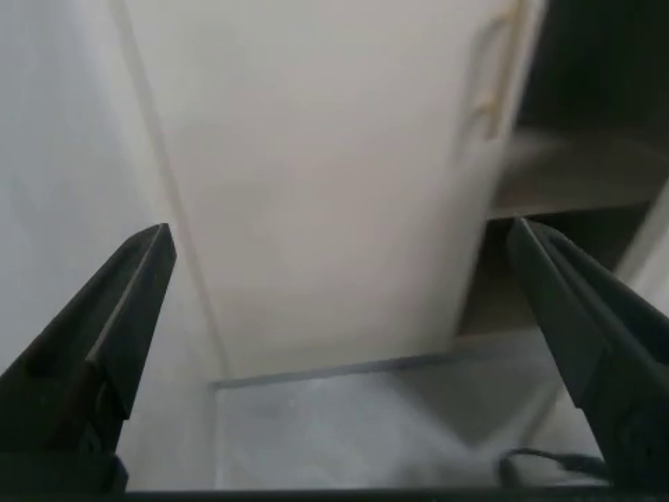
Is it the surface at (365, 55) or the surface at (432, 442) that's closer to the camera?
the surface at (365, 55)

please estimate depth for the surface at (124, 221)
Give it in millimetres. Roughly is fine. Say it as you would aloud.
four hundred fourteen millimetres

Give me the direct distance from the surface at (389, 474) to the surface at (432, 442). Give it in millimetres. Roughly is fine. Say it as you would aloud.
ninety-eight millimetres

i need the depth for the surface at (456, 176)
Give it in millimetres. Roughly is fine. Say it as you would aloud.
five hundred fifty-eight millimetres

